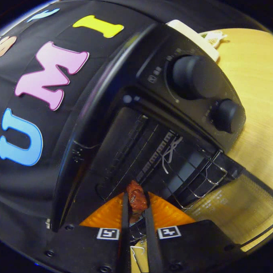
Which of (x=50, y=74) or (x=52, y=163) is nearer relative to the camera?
(x=50, y=74)

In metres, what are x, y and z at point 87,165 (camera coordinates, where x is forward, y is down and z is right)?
(0.077, 0.021, -0.031)

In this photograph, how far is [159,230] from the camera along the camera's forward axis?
0.059 m

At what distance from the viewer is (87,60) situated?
51.1cm

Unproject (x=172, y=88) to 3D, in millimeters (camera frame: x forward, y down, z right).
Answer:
(73, -33, 22)

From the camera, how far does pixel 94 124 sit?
2.65 inches

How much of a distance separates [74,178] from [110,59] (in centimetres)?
68.1

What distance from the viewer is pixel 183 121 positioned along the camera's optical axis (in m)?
0.090

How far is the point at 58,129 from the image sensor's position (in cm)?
57.4

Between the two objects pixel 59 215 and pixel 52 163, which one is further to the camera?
pixel 52 163

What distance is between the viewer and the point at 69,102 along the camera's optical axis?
21.88 inches

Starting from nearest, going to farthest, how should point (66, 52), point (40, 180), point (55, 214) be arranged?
point (55, 214) < point (66, 52) < point (40, 180)

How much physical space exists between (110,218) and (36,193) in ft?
2.773

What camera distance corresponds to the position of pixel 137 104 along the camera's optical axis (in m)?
0.072

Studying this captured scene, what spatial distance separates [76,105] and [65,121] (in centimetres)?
10.8

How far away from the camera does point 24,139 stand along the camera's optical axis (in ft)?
1.681

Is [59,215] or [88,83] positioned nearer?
[59,215]

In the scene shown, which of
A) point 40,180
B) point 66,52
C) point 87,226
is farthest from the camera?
point 40,180

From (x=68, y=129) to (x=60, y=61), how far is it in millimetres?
414

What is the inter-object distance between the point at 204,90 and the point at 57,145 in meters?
0.697

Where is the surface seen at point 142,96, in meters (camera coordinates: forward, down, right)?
(0.071, -0.026, 0.004)

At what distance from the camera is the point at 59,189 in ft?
0.258

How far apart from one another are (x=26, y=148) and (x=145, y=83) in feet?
2.512
